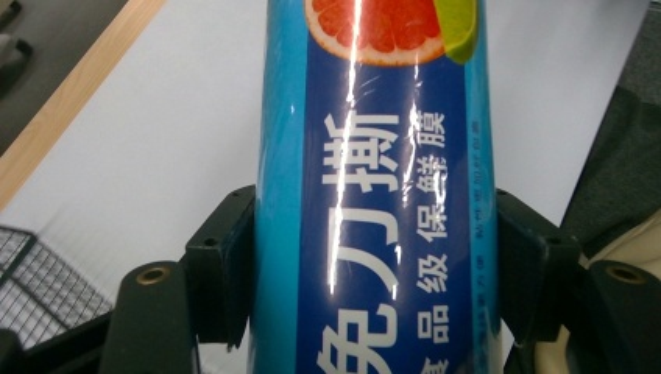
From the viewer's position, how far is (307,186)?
0.07 m

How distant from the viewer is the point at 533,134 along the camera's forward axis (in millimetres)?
269

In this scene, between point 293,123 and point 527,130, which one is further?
point 527,130

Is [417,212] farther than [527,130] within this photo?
No

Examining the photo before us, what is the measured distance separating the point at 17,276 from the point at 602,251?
1.815ft

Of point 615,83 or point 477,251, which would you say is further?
point 615,83

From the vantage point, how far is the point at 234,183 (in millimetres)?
319

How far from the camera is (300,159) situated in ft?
0.23

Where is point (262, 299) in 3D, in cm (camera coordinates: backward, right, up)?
(-7.4, -1.5, -2.5)

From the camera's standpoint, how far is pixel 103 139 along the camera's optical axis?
37.8cm

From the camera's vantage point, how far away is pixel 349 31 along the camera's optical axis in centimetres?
7.1

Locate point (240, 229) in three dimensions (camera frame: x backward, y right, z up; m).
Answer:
(-0.078, -0.021, -0.010)

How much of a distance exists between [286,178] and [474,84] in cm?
4.6

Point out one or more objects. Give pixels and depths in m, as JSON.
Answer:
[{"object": "tube", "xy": [374, 203], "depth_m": 0.066}, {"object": "basket", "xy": [38, 287], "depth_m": 0.330}]

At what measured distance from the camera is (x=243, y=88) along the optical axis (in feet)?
1.17

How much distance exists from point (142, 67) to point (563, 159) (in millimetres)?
447

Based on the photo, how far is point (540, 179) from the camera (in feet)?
0.84
